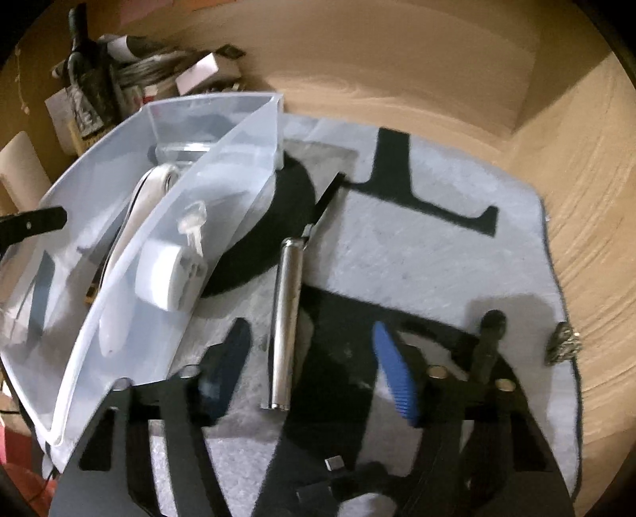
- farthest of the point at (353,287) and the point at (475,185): The point at (475,185)
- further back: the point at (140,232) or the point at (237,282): The point at (237,282)
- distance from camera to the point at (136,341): 3 in
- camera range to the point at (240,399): 4 in
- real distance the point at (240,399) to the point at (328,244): 5 in
